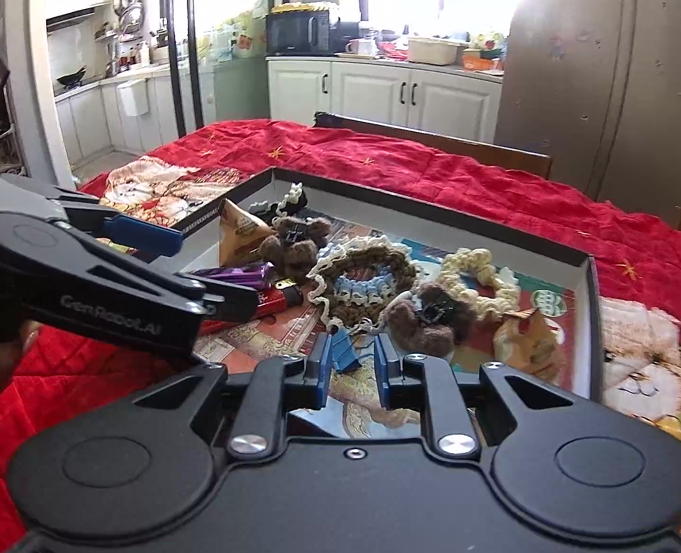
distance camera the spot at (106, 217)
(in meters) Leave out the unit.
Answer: 0.177
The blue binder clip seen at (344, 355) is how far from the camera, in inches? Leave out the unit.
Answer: 8.1
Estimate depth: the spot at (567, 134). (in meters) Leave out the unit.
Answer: 0.969
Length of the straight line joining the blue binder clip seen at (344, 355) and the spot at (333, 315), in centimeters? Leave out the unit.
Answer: 3.0
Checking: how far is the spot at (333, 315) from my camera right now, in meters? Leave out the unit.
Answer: 0.227
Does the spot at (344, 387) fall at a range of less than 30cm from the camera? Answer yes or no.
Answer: Yes.
